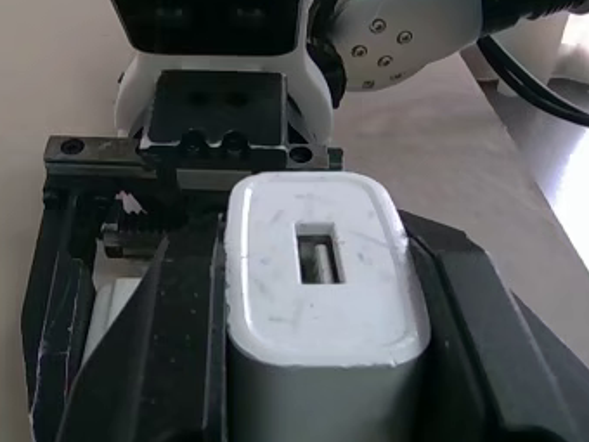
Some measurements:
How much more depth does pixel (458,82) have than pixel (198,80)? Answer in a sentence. Along the optical axis, pixel (458,82) is offset behind pixel (198,80) by 16.6 cm.
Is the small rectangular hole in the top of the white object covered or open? It is open, with a small metallic piece visible inside.
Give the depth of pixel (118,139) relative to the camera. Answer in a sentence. Relative to the camera, pixel (118,139) sits at a depth of 17.6 cm.
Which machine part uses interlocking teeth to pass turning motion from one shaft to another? A gear
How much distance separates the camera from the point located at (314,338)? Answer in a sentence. From the viewpoint of this photo, the point located at (314,338) is 7.2 cm away.
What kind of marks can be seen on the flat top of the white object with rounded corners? Faint grey smudges and scuffs
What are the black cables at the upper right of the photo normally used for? They normally carry electrical power or signals.
